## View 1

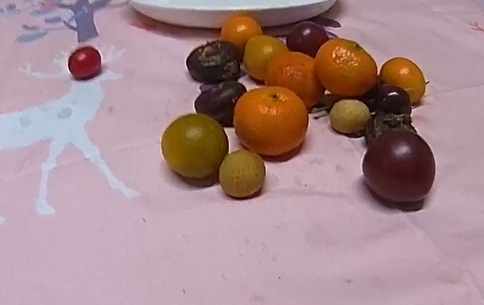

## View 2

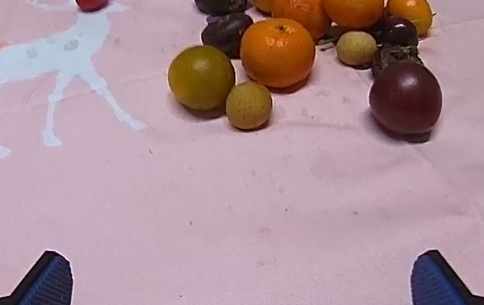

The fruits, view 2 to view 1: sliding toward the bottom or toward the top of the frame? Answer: toward the bottom
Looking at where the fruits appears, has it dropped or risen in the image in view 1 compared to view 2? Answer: dropped
